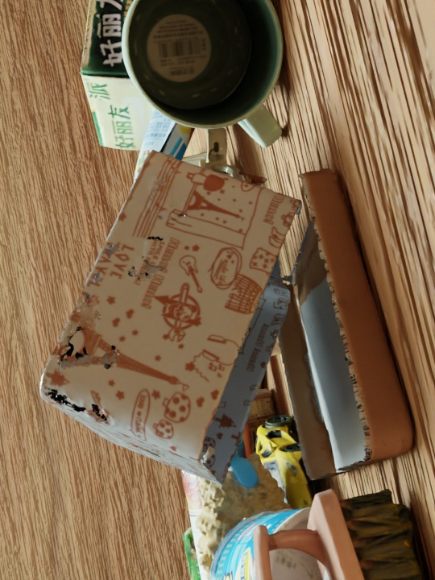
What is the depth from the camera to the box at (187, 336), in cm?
39.3
